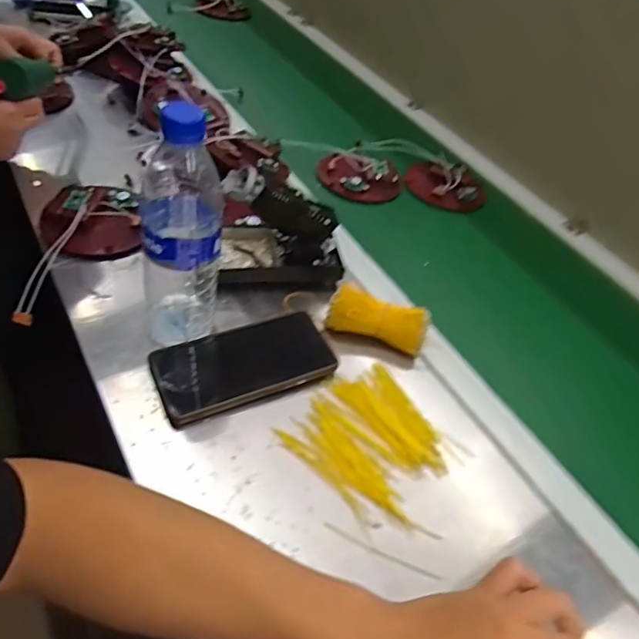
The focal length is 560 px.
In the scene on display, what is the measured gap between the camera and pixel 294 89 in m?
1.33

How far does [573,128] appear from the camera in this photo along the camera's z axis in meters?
0.82

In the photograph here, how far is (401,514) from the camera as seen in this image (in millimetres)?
457

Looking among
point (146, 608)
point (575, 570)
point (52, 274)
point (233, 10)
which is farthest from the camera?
point (233, 10)

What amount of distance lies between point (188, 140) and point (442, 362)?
34.1 cm

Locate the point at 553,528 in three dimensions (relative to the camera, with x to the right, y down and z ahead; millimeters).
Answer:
(198, 176, 480)

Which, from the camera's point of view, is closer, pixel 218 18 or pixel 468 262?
pixel 468 262

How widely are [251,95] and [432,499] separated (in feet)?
3.78

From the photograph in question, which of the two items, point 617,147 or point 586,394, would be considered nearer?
point 617,147

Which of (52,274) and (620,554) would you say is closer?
(620,554)

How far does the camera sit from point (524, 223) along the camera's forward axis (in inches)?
33.73

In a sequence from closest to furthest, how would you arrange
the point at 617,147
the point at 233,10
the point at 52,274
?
the point at 52,274 → the point at 617,147 → the point at 233,10

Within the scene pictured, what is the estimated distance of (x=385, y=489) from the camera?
0.47 metres

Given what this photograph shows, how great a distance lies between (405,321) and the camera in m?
0.56

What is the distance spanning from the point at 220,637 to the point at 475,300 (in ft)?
2.40

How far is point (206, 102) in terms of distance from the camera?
86.1cm

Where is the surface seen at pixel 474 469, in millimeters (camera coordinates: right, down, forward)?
(138, 133, 506)

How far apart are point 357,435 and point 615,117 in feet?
2.05

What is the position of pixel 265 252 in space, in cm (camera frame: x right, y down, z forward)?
(-6.2, -7.8, 64.4)

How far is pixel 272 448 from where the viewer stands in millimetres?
477

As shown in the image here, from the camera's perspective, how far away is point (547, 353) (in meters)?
0.98

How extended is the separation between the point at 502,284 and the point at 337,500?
1.952 feet

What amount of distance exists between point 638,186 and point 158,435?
0.80 meters
